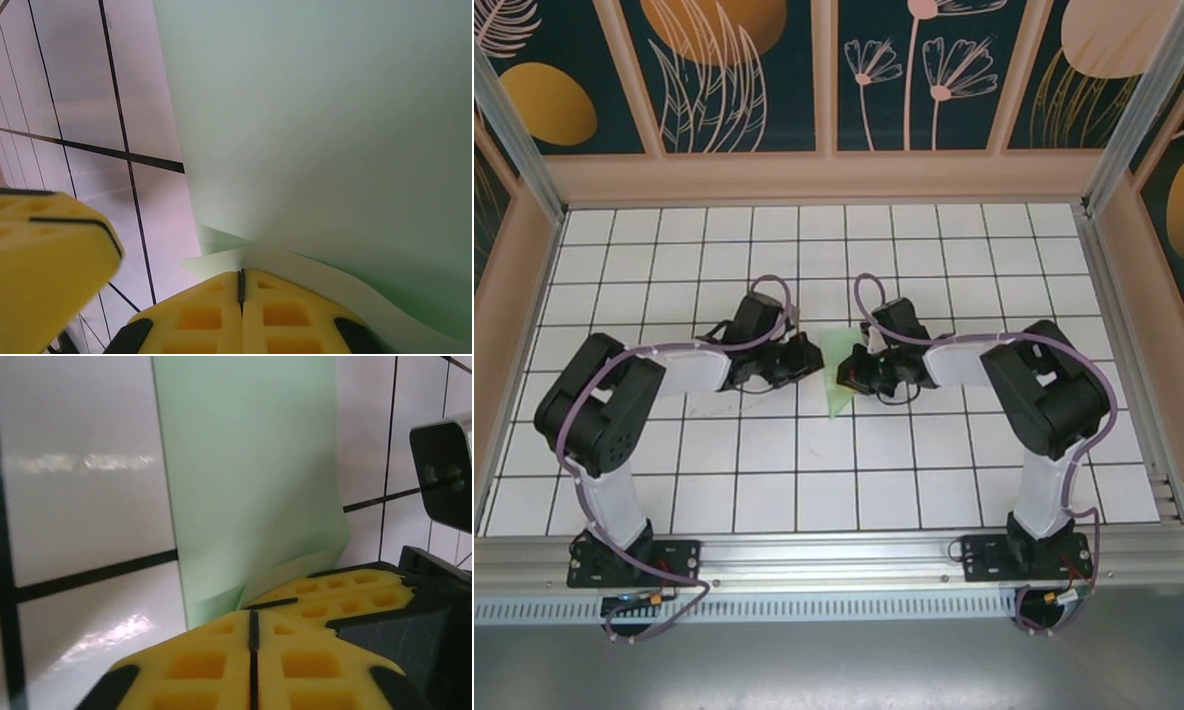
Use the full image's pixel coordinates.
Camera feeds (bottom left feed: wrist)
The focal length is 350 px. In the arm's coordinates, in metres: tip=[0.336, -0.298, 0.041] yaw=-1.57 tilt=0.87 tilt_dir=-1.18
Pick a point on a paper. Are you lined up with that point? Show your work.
Paper: pixel (251, 446)
Going straight down, the gripper lands at: (183, 593)
Offset right in the picture ≈ 0.030 m
Offset up in the picture ≈ 0.048 m
Picture right, in the arm's axes = (cos(yaw), sin(yaw)) = (cos(-1.57), sin(-1.57)) = (0.001, -1.000)
Picture up, in the arm's axes = (-sin(yaw), cos(yaw)) = (1.000, 0.001)
Move = offset right * picture right + offset up * picture up = 0.030 * (0.001, -1.000) + 0.048 * (1.000, 0.001) = (0.048, -0.030) m
Goal = tip + move = (0.336, -0.298) + (0.048, -0.030) = (0.384, -0.328) m
Length of the move = sqrt(0.048^2 + (-0.030)^2) = 0.057 m
Lined up (within 0.02 m)? 0.057 >= 0.02, so no
